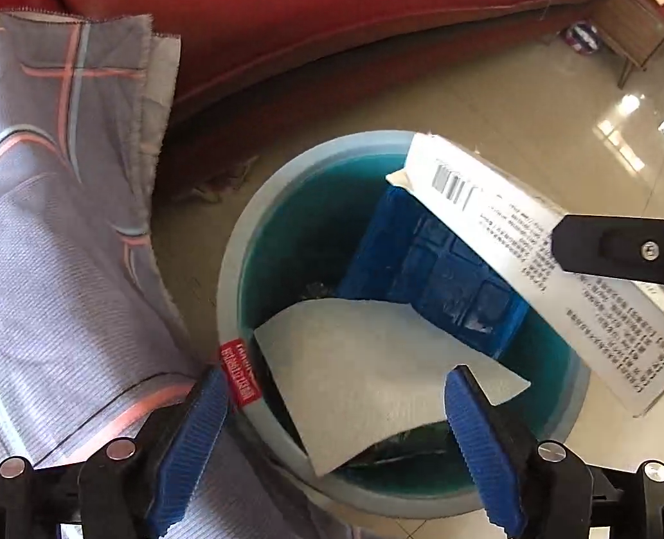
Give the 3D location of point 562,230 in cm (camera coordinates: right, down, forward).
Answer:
(7.6, -1.3, 11.5)

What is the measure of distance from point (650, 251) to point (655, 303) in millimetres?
28

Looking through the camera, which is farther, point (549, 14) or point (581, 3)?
point (581, 3)

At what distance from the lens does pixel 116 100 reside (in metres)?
0.295

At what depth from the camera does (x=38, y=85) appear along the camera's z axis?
9.44 inches

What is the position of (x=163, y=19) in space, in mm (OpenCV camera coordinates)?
(-166, -247, 308)

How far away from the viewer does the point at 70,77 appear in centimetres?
26.5

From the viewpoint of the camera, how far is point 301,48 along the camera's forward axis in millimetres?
417

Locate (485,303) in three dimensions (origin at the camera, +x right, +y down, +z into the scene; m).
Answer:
(0.116, 0.026, 0.283)

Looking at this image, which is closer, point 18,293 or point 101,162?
point 18,293

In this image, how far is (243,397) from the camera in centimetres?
17.4

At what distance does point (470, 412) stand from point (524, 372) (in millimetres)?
208

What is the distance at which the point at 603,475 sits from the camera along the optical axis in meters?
0.066

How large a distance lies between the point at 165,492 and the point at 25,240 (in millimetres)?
127

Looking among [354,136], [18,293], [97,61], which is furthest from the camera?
[97,61]

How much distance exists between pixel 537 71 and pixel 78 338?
142.5 centimetres

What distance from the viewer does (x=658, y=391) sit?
9.9 centimetres

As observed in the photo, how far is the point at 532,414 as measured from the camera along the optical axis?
8.83 inches

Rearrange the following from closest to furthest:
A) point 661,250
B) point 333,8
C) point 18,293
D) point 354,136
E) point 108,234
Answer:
1. point 661,250
2. point 18,293
3. point 108,234
4. point 354,136
5. point 333,8

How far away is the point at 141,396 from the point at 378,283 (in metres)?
0.219

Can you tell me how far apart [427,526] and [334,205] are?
1.823 feet

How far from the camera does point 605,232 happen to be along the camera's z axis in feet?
0.328

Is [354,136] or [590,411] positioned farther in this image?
[590,411]
